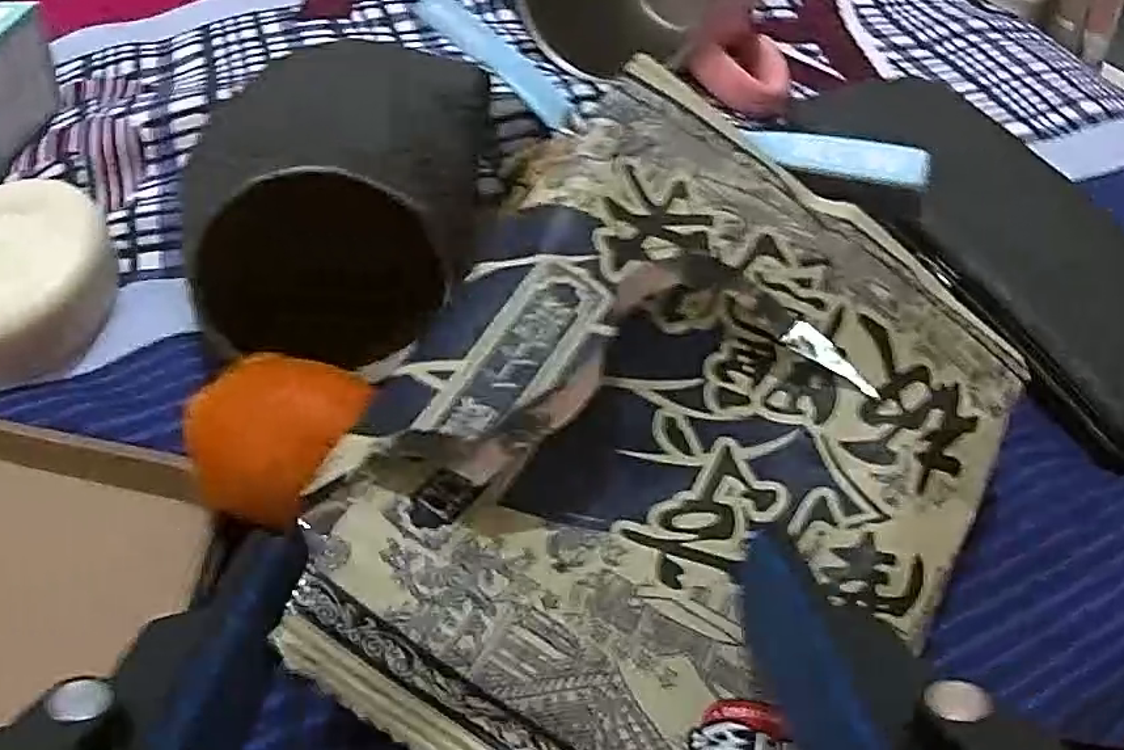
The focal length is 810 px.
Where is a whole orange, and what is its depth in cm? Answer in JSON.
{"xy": [263, 424], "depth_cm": 13.2}
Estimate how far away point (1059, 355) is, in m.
0.169
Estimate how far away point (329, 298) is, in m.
0.162
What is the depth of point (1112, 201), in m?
0.234
